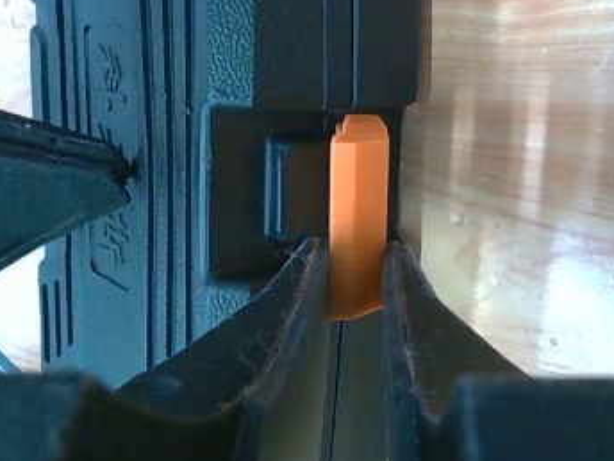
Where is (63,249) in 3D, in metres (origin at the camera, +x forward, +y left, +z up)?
(0.249, 0.082, -0.006)

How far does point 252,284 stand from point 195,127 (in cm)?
4.0

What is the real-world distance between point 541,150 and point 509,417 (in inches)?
5.82

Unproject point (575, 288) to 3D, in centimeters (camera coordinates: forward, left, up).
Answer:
(16.7, -6.6, -1.4)

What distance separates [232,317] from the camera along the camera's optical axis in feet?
0.339

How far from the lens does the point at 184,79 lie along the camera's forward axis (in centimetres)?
17.0

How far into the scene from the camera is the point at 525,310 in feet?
0.590

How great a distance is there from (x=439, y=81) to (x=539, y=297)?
6.6cm

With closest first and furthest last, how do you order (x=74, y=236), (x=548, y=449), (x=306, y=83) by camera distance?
(x=548, y=449) → (x=306, y=83) → (x=74, y=236)

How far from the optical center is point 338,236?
0.144m

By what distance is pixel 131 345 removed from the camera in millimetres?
213

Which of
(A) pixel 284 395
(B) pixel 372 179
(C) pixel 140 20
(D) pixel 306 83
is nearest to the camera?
(A) pixel 284 395

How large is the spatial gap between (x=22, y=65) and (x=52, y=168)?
0.324 meters

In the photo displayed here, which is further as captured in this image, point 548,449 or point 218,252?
point 218,252

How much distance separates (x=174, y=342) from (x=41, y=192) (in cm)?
5.4

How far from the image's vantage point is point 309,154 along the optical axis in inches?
6.65

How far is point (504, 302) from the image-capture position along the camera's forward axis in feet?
0.607

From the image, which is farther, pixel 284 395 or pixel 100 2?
pixel 100 2

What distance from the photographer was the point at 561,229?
16.8 cm

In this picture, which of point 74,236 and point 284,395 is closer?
point 284,395

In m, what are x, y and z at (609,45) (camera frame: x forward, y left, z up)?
(0.150, -0.070, 0.042)

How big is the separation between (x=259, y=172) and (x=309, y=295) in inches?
2.54

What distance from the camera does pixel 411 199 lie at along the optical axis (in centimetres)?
20.7
